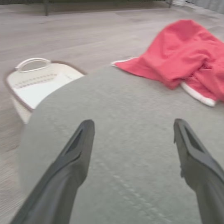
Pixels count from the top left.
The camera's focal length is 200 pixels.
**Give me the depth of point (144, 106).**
24.5 cm

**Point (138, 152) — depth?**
19.3 cm

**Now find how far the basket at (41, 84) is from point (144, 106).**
56.0 cm

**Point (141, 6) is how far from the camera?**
255.3 cm

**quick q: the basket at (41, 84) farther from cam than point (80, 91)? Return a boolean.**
True

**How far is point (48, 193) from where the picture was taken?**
6.8 cm

